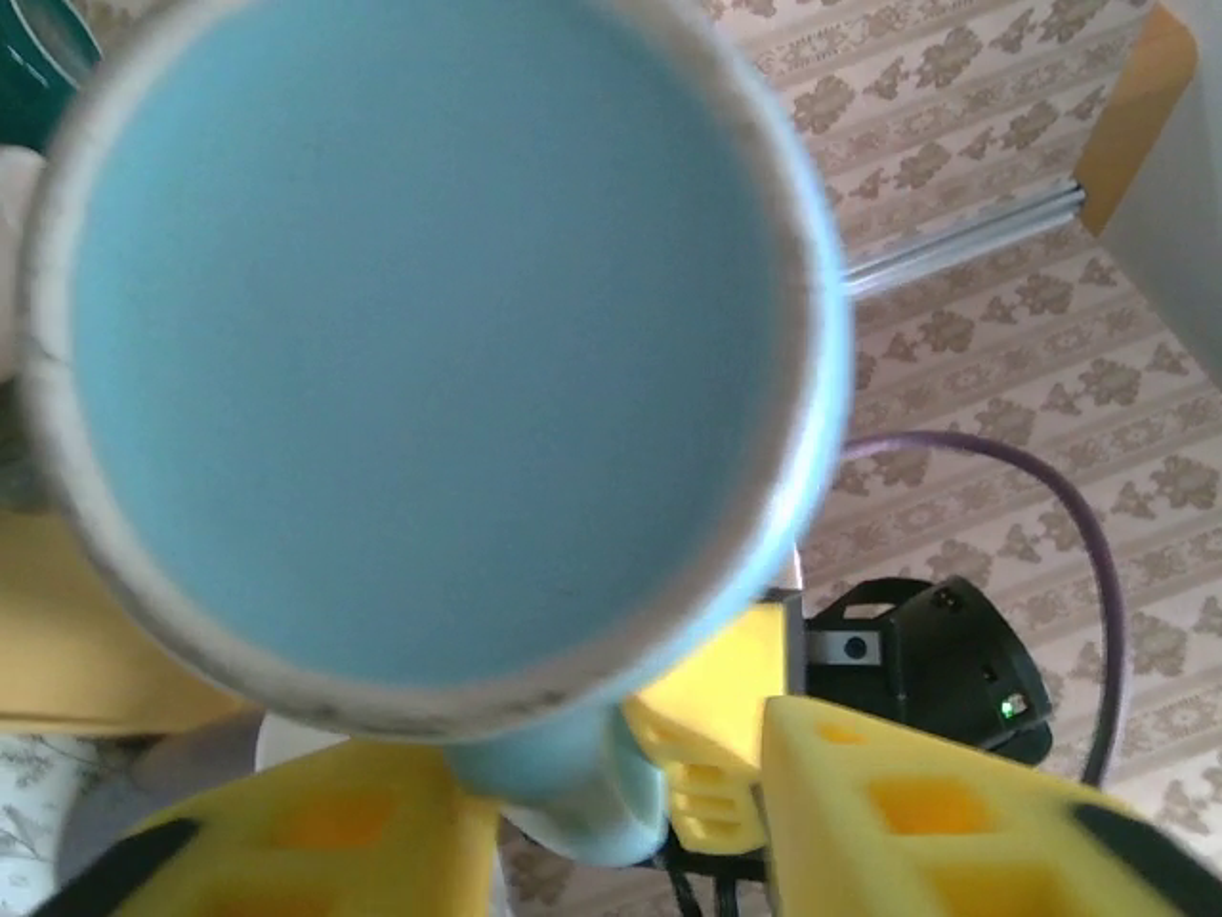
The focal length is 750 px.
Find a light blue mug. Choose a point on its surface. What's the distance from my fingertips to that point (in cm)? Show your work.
Where the fingertips would meet: at (631, 732), depth: about 9.4 cm
Light blue mug: at (440, 333), depth: about 5.2 cm
Forward = object depth - fingertip depth = 5.2 - 9.4 = -4.2 cm
Right of the fingertips: about -1.4 cm
Down from the fingertips: about -4.3 cm
Total distance = sqrt(forward^2 + right^2 + down^2) = sqrt((-4.2)^2 + (-1.4)^2 + (-4.3)^2) = 6.2 cm
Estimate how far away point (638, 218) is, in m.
0.051
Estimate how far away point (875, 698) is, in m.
0.199
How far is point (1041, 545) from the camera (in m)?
0.816
